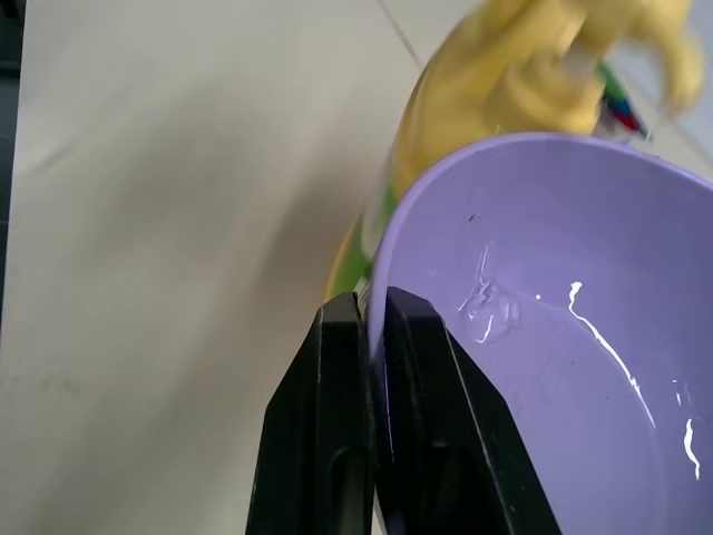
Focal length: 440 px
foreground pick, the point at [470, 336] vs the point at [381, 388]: the point at [381, 388]
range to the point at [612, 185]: 13 cm
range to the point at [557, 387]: 14 cm
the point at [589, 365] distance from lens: 14 cm
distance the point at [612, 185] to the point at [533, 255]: 3 cm
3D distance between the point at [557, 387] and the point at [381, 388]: 9 cm
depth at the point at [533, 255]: 14 cm
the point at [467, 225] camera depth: 12 cm
